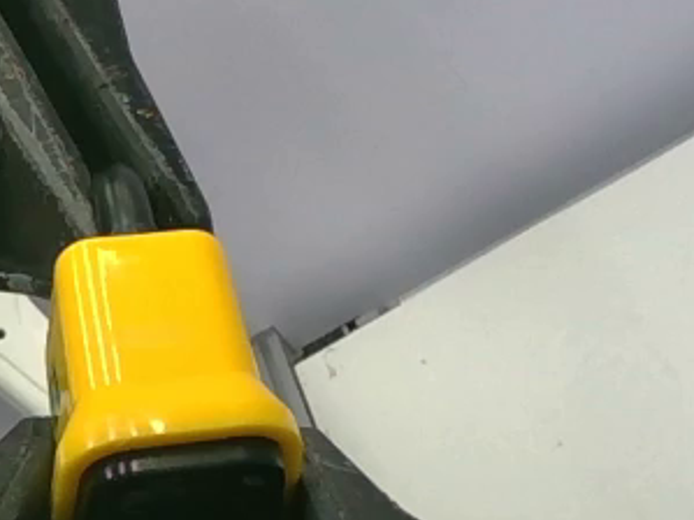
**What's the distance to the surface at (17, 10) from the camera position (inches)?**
6.8

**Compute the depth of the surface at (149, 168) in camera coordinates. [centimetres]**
15.3

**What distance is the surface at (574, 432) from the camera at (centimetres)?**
68.4

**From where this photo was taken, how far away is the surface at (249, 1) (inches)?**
28.1

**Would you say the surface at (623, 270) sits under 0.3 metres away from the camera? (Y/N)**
N

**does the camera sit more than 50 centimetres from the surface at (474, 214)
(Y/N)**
Y

